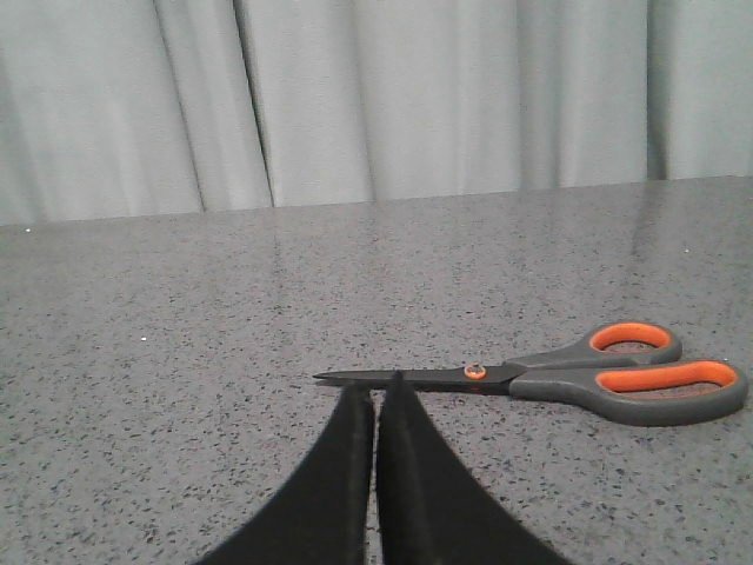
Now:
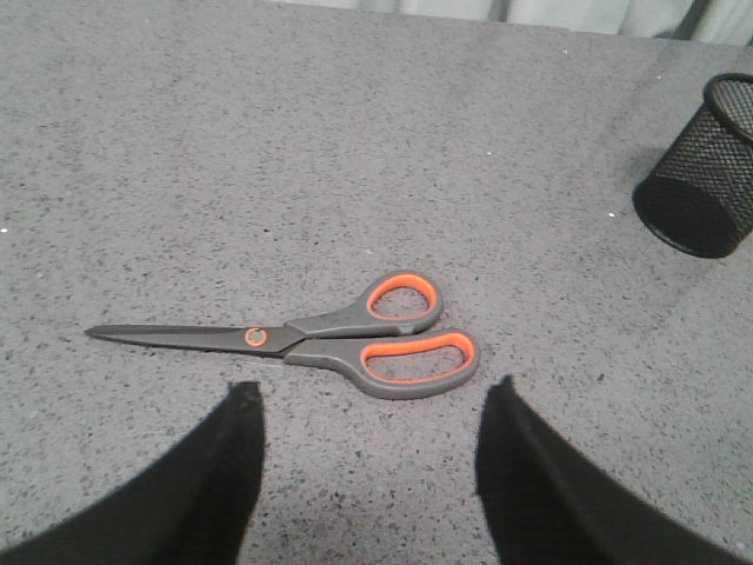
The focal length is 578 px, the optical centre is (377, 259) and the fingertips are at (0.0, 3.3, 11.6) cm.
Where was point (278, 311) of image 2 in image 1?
[493, 362]
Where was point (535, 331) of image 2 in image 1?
out of view
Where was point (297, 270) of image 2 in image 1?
[505, 335]
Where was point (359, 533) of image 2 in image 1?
[646, 544]
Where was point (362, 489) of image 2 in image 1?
[637, 502]
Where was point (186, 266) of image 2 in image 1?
[398, 338]
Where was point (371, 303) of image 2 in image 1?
[594, 343]
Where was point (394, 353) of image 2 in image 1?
[636, 387]
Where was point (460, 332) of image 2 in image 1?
[713, 362]
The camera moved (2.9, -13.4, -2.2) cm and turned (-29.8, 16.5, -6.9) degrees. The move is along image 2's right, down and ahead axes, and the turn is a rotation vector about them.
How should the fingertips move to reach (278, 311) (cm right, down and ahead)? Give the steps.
Same point in image 1: (493, 362)
Lens distortion: small
With the camera's turn undone = (493, 362) rotated by (29.8, -16.5, 6.9) degrees = (328, 55)
Parallax in y = 55 - 311 = -256 px
Pixels from centre = 55 - 259 = -204 px
Depth = (focal length * move down - pixels from centre * move ahead) / parallax = (578 * (-13.4) - (-204) * (-2.2)) / (-256) = (-7745.2 - 448.8) / (-256) = -8194 / (-256) = 32.0 cm
Right of the camera = (x - centre x) * depth / focal length = (278 - 377) * 32.0 / 578 = -5.5 cm
Down from the camera = (y - centre y) * depth / focal length = (311 - 259) * 32.0 / 578 = 2.9 cm
Offset = (right, down, depth) - fingertips = (-5.5, 2.9, 32.0) - (0.0, 3.3, 11.6) = (-5.5, -0.4, 20.4) cm
Would the fingertips close on that exact spot? no
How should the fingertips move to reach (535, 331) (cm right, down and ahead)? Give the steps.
Same point in image 1: out of view, so can't triangulate
Depth by eye: about 34.8 cm
Right of the camera = (x - centre x) * depth / focal length = (535 - 377) * 34.8 / 578 = 9.5 cm
Down from the camera = (y - centre y) * depth / focal length = (331 - 259) * 34.8 / 578 = 4.3 cm
Offset = (right, down, depth) - fingertips = (9.5, 4.3, 34.8) - (0.0, 3.3, 11.6) = (9.5, 1.0, 23.2) cm
Would the fingertips close on that exact spot? no
